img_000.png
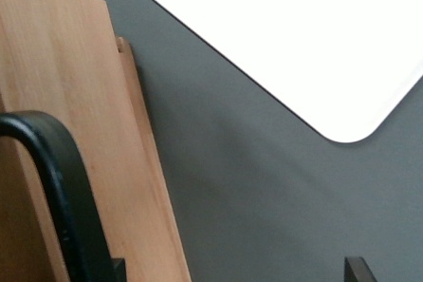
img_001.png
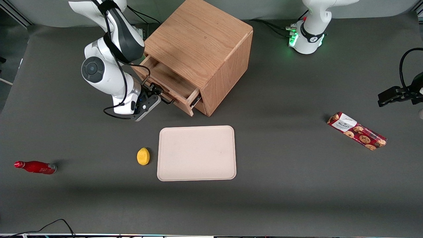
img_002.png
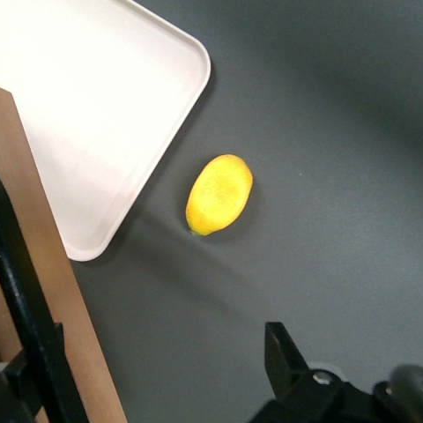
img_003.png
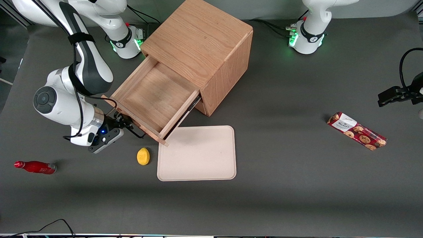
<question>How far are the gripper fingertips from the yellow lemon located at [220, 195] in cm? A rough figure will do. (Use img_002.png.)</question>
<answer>19</answer>
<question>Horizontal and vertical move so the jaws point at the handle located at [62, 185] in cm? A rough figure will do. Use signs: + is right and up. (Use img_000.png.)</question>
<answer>-5, 5</answer>
